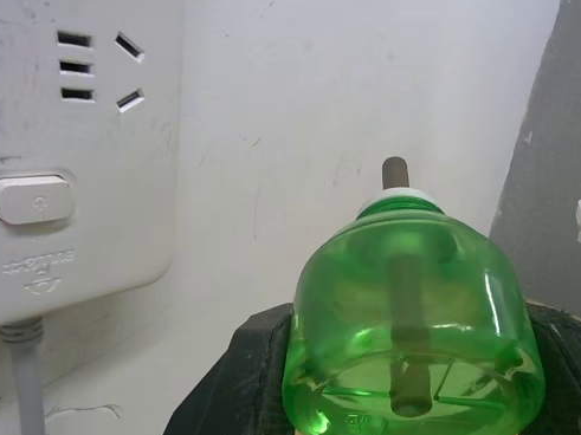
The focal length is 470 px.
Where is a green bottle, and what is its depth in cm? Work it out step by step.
Location: (413, 365)
Edges: (292, 325), (530, 325)
Apparent size = 530 - 292 = 238 px
Actual size: about 4.0 cm
Distance = focal length * actual size / apparent size = 470 * 4.0 / 238 = 7.9 cm
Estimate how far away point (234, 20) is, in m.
0.20
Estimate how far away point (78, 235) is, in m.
0.13
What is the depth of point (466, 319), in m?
0.07
